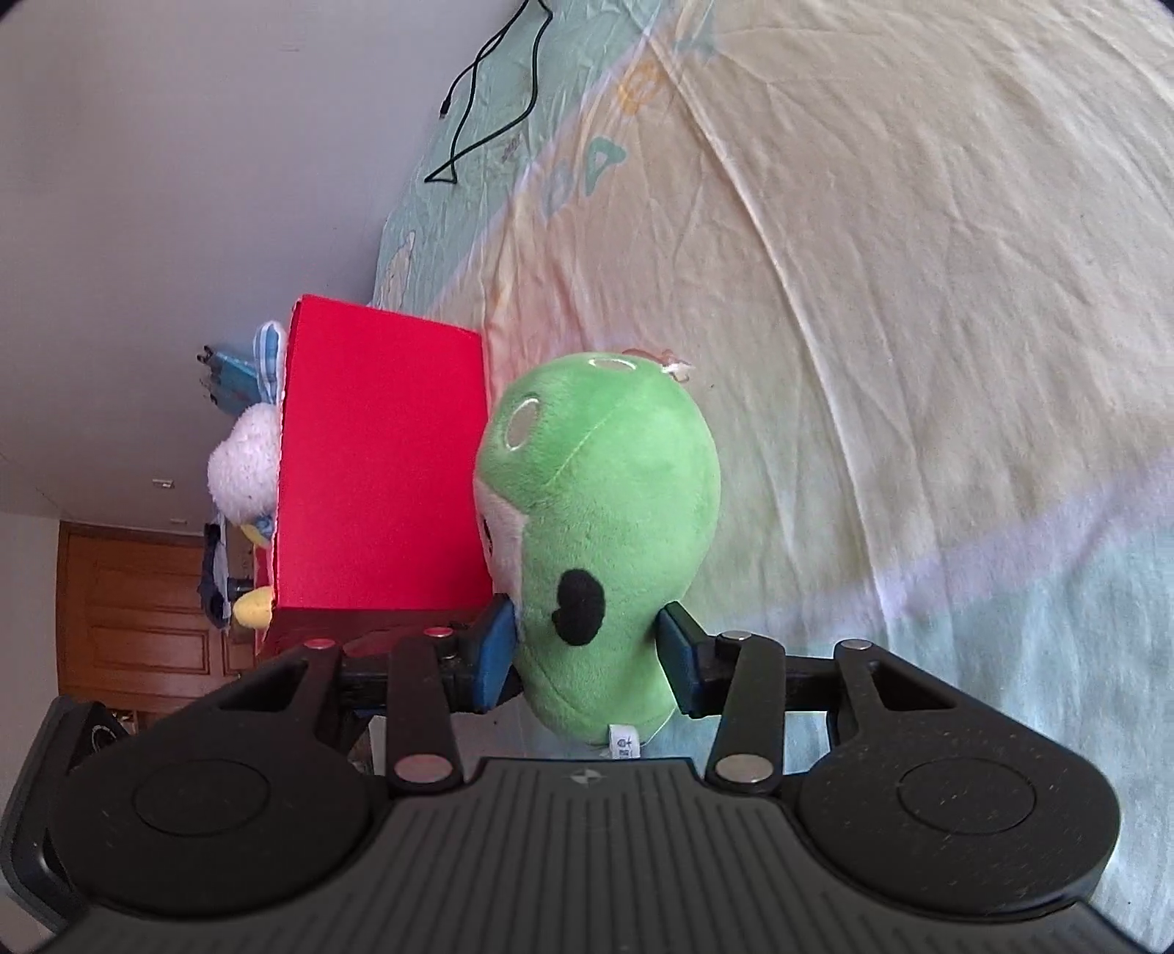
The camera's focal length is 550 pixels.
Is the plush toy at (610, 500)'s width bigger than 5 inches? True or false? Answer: False.
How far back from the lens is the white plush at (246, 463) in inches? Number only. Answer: 9.8
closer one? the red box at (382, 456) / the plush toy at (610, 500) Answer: plush toy
